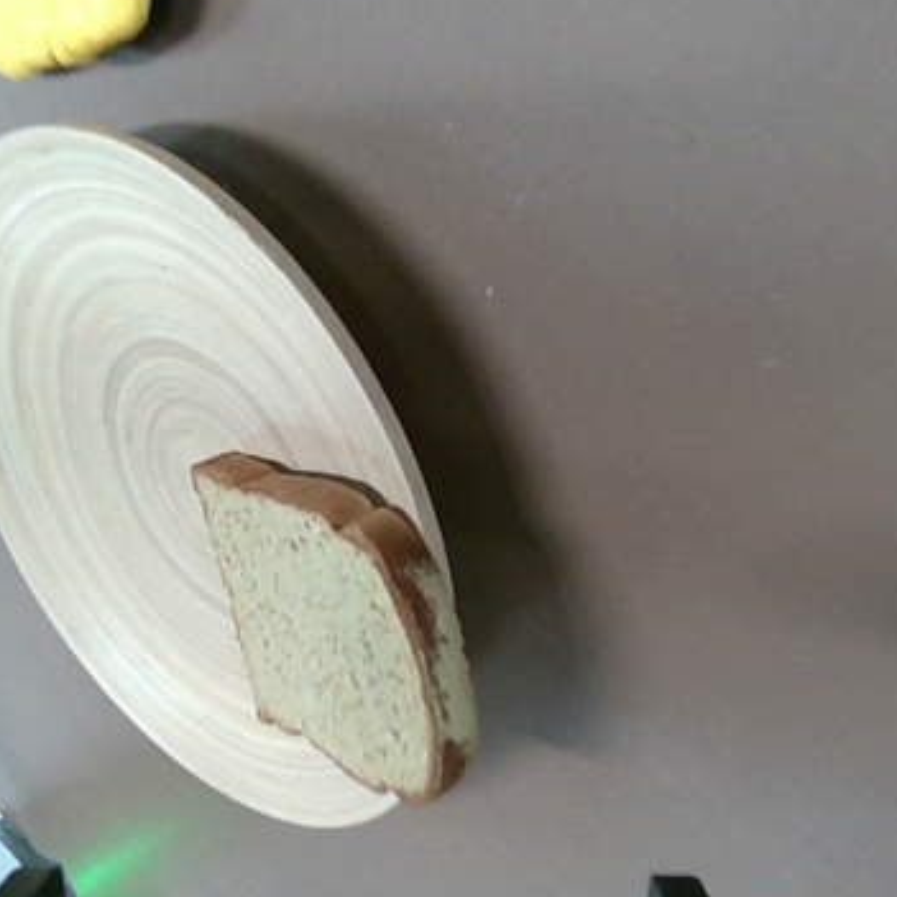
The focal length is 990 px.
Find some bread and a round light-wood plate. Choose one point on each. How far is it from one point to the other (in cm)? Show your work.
Bread: pixel (336, 583), depth ≈ 31.3 cm
Round light-wood plate: pixel (126, 328), depth ≈ 39.0 cm
Offset in the image plane ≈ 13.3 cm
Depth offset = 39.0 - 31.3 = 7.7 cm
Total distance = sqrt(offset in the image plane^2 + depth offset^2) = sqrt(13.3^2 + 7.7^2) = 15.4 cm
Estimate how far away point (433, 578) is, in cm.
29.1
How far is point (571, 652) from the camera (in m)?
0.34
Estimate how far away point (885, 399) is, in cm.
23.3
